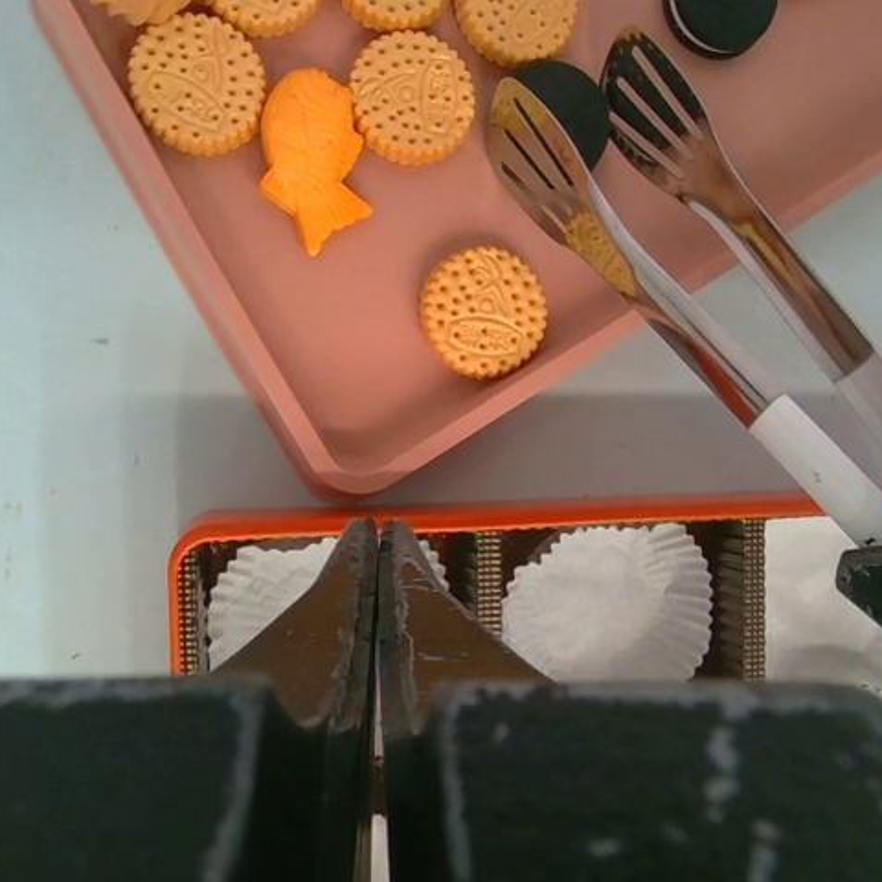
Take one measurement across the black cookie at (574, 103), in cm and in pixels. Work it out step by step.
Real size ≈ 4.1 cm
Edge pixels: (539, 61), (607, 143)
Size in pixels = sqrt((607 - 539)^2 + (143 - 61)^2) = 107 px
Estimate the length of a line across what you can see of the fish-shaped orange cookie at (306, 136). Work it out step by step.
Real size ≈ 6.1 cm
Edge pixels: (298, 71), (321, 246)
Size in pixels = sqrt((321 - 298)^2 + (246 - 71)^2) = 177 px
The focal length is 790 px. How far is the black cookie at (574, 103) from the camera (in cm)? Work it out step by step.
Distance = focal length * real size / size in pixels = 790 * 4.1 / 107 = 30.3 cm
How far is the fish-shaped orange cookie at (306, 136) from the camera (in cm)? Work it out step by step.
Distance = focal length * real size / size in pixels = 790 * 6.1 / 177 = 27.2 cm
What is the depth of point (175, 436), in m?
0.300
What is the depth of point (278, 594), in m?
0.297
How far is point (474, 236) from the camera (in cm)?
30.9
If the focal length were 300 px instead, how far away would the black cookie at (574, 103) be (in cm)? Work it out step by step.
Distance = focal length * real size / size in pixels = 300 * 4.1 / 107 = 11.5 cm
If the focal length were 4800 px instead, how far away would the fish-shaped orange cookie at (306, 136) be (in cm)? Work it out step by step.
Distance = focal length * real size / size in pixels = 4800 * 6.1 / 177 = 165.4 cm
